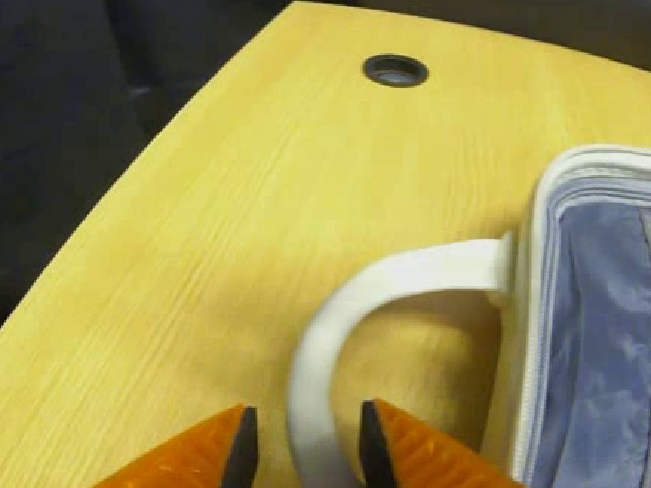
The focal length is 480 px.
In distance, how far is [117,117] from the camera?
0.452 m

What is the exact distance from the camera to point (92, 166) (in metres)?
0.468

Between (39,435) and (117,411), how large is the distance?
1.38 inches

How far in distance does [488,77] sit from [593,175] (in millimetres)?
198

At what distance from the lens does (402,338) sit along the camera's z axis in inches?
7.05

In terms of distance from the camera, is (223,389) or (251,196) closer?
(223,389)

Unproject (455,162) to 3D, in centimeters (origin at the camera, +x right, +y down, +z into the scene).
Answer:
(7.3, -5.1, 25.3)

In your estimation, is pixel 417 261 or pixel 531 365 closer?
pixel 531 365

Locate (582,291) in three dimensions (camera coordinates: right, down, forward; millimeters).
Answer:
(94, 21, 154)

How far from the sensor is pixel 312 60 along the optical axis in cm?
32.9

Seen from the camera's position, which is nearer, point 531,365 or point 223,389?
point 531,365

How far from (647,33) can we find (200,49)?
0.470m

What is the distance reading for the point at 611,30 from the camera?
35.0 centimetres

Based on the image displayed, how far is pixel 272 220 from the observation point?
21.5 centimetres

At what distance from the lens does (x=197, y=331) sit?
17.5 cm

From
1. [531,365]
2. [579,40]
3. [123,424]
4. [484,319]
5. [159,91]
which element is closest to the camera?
[531,365]

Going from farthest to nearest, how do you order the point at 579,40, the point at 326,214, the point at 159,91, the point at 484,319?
the point at 159,91, the point at 579,40, the point at 326,214, the point at 484,319

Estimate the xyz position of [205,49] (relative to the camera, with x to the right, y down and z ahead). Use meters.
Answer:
(-0.130, -0.236, 0.456)

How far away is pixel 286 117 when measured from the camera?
0.274 meters

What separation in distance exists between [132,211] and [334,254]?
0.100 m

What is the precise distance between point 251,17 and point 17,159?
29.8 centimetres

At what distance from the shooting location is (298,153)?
9.86 inches

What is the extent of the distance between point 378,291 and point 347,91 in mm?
192
